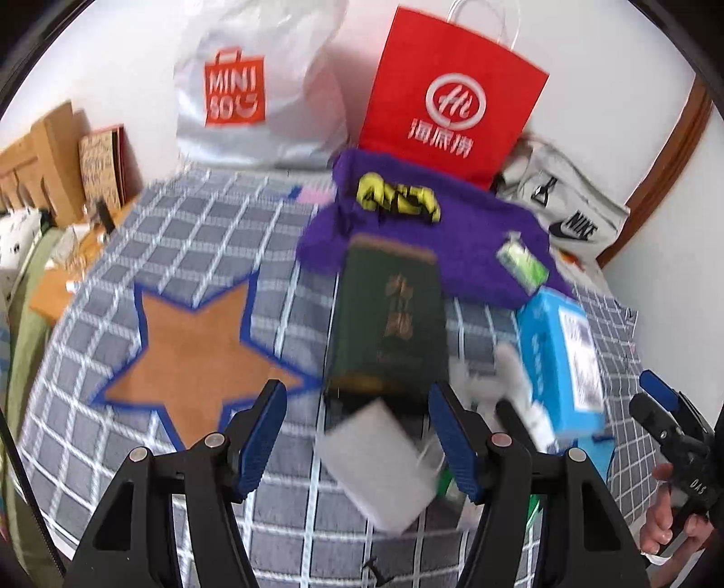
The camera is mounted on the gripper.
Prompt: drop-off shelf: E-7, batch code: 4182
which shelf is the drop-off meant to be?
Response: the drop-off shelf is E-7.

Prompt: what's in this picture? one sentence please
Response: a robot gripper hangs over a checked cloth covered with bags, boxes, a purple cloth and a big star shape, with a hand holding a dark tool at the right edge.

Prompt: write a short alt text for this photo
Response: gripper view of assorted bags and boxes on a checked cloth.

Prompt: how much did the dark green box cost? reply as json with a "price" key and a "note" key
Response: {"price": null, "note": "can't tell the price of the box from the photo"}

Prompt: Of the purple towel at 471,231 and the grey-white block at 377,466, which has the smaller depth? Answer in a sentence.
Response: Of the purple towel at 471,231 and the grey-white block at 377,466, the shallower in depth is the grey-white block.

